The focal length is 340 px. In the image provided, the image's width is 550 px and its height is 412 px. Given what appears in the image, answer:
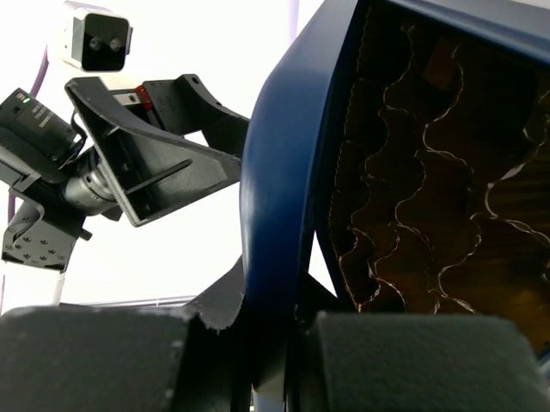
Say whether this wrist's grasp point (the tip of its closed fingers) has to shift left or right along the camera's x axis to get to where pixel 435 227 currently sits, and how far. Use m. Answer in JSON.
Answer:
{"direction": "right", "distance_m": 0.082}

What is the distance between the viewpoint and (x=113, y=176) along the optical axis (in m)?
0.216

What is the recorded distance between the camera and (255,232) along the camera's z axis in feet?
0.254

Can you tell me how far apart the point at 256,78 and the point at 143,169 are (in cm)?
44.6

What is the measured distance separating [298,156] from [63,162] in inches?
11.14

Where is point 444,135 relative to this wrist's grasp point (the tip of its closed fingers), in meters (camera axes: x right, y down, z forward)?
(0.081, -0.051, 0.006)

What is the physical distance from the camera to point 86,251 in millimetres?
778

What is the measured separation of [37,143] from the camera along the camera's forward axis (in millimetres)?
268

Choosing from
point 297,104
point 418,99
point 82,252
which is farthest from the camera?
point 82,252

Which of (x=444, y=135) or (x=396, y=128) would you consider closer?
(x=444, y=135)

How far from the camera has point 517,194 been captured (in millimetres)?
127

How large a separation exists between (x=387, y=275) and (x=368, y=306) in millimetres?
42

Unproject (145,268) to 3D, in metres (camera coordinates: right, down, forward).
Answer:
(-0.328, 0.157, 0.842)

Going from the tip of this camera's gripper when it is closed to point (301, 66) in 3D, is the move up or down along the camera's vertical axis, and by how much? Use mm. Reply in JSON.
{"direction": "up", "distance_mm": 51}

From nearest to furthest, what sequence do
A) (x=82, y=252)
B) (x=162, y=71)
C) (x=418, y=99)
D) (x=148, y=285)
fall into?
(x=418, y=99), (x=162, y=71), (x=82, y=252), (x=148, y=285)

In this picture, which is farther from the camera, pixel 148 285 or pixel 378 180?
pixel 148 285

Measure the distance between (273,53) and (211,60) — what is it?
109 millimetres

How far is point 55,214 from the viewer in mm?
301

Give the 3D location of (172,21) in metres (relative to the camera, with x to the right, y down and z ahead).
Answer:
(-0.167, -0.295, 0.535)

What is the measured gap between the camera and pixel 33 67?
543mm

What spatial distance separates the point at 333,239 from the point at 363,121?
10.0 cm

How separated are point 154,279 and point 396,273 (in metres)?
0.796

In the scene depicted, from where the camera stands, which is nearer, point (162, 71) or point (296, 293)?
point (296, 293)

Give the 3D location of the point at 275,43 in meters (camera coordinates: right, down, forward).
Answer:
(-0.001, -0.281, 0.580)

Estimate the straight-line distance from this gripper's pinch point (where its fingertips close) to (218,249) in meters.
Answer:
0.717

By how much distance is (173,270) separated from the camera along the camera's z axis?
863 mm

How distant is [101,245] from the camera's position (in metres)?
0.775
